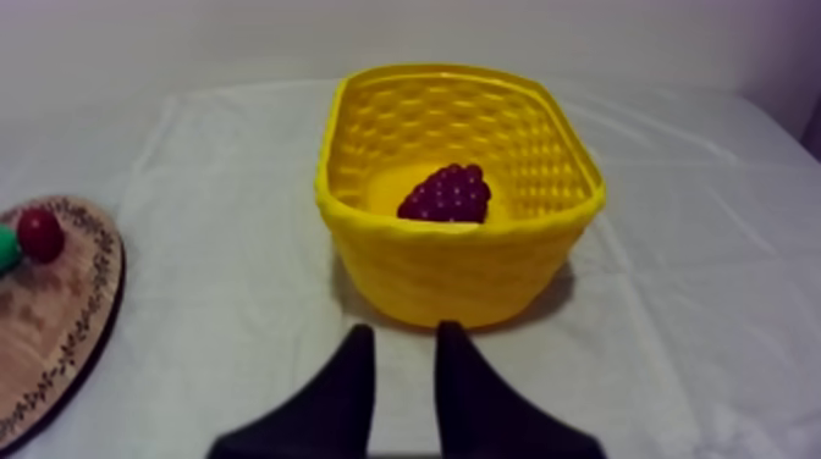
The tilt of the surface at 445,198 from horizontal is 13 degrees.
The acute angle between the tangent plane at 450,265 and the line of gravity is 7 degrees.
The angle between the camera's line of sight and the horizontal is 43 degrees.
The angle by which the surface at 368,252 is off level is 79 degrees.
